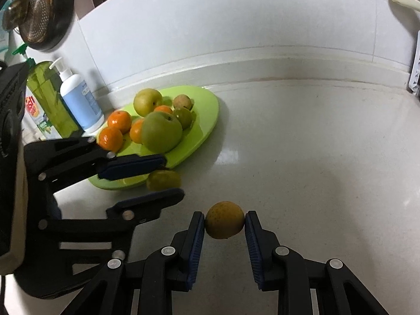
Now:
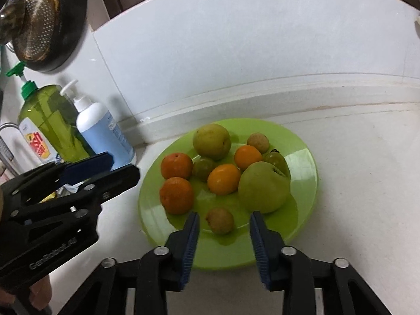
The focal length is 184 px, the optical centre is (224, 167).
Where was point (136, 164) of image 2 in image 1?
[102, 124]
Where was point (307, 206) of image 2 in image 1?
[190, 150]
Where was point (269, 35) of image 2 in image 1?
[209, 14]
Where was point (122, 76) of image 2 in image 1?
[98, 54]
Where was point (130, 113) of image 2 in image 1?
[103, 84]
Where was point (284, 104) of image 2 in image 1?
[226, 75]
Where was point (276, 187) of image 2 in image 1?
[160, 129]
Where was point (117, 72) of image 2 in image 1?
[94, 51]
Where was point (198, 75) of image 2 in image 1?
[152, 51]
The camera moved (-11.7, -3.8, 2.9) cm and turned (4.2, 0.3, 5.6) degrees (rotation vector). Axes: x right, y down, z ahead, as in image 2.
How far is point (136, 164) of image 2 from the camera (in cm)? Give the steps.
Same point in image 1: (102, 124)
Lens distortion: too large to triangulate
Estimated depth ≈ 31.2 cm
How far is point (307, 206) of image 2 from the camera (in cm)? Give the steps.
Same point in image 1: (190, 150)
Lens distortion: too large to triangulate
Estimated depth ≈ 16.1 cm
